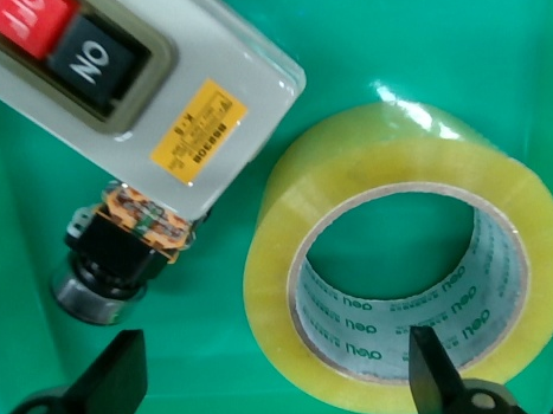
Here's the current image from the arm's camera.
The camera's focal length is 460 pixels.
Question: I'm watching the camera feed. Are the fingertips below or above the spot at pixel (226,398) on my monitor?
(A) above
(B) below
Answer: A

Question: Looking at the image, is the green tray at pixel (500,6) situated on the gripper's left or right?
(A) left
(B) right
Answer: B

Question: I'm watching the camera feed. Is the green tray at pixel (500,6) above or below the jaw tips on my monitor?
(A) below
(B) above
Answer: B

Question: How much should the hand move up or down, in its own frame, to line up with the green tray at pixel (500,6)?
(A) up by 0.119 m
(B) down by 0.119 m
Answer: A

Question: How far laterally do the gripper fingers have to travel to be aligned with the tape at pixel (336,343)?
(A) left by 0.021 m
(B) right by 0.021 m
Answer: B

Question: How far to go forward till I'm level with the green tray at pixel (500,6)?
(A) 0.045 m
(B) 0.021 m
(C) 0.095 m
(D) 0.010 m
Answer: D

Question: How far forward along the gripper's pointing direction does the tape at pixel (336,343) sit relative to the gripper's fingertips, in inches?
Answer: 0.4 in

